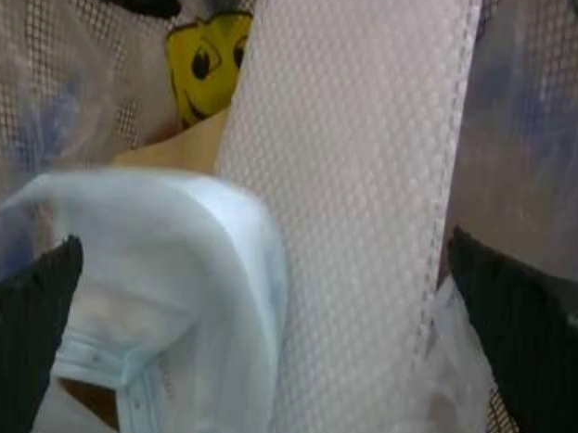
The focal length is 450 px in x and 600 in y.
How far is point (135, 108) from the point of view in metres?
0.258

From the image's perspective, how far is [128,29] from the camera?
0.243 m

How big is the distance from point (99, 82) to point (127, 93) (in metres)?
0.017

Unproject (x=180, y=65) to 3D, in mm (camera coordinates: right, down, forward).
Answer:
(-64, -66, 261)

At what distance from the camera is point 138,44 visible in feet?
0.815

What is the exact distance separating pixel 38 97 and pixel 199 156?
0.085 m

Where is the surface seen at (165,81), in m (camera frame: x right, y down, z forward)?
(-0.073, -0.060, 0.262)

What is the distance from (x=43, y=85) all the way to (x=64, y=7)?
0.103ft

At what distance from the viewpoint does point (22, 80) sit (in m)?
0.209

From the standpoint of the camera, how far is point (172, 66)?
0.853ft

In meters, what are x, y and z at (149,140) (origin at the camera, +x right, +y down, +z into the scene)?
(-0.084, -0.035, 0.266)

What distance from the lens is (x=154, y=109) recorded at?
0.264 m

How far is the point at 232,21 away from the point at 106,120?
83mm

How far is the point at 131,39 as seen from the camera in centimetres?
24.5

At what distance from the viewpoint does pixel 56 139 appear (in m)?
0.226

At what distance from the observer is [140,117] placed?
0.261 meters
